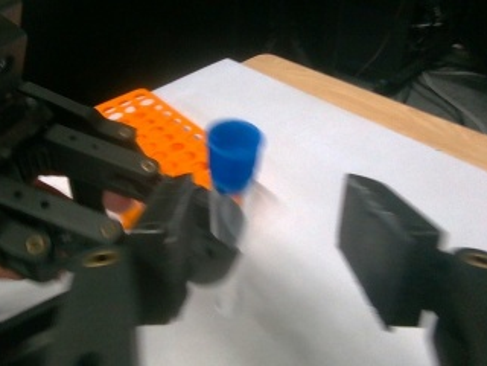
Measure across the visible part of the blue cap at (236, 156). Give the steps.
Actual span ≈ 1.3 cm
Edges: (209, 156), (256, 156)
Apparent span = 256 − 209 = 47 px
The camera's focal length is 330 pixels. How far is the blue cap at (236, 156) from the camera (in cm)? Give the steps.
Depth = focal length × actual span / apparent span = 330 × 1.3 / 47 = 9.1 cm
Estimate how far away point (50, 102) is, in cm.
14.8
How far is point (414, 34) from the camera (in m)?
1.52
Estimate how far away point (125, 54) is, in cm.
105.4
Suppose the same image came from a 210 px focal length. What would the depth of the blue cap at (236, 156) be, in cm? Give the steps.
Depth = focal length × actual span / apparent span = 210 × 1.3 / 47 = 5.8 cm
